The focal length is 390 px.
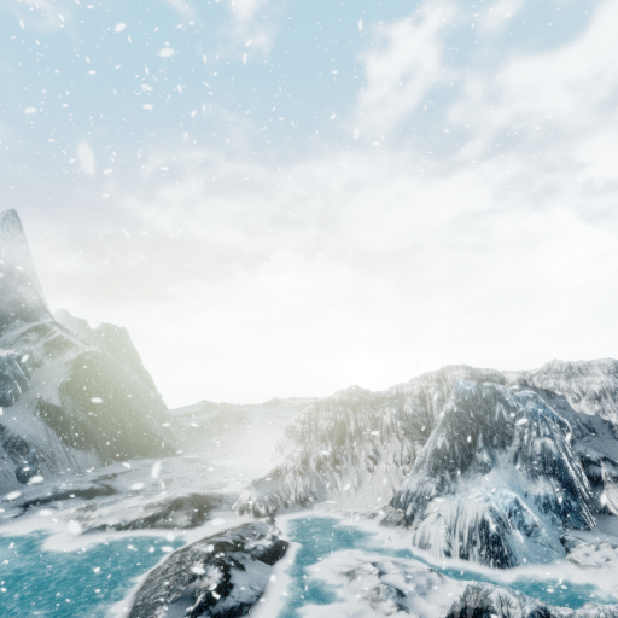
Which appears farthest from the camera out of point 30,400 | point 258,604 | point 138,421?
point 138,421

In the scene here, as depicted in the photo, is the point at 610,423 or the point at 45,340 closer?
the point at 610,423

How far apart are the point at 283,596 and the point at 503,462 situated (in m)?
10.4

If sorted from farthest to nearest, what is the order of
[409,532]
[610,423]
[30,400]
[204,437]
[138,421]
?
[204,437], [138,421], [30,400], [610,423], [409,532]

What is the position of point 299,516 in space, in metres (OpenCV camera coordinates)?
(-0.43, 9.04, 16.24)

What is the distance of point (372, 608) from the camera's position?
893 centimetres

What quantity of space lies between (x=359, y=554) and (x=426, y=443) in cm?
717

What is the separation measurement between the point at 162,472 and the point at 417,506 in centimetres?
1881

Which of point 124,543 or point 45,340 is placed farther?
point 45,340

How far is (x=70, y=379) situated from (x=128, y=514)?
21.9 metres

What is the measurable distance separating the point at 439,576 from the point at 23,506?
67.6ft

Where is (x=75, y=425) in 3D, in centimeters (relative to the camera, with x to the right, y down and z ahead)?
(-1927, 972, 2999)

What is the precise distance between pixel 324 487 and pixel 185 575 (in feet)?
30.1

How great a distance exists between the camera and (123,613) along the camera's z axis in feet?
30.3

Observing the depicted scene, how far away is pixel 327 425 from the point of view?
68.2ft

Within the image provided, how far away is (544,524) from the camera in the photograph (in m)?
12.7

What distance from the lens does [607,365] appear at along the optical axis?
19283mm

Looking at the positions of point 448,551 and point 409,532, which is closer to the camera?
point 448,551

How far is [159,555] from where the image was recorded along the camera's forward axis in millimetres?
13052

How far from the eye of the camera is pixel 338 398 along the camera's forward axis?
22.0m

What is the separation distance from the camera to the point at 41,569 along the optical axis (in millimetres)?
12455

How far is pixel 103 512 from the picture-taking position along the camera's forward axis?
17.1m

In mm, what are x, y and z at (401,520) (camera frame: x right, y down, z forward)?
(3403, 7989, 14281)
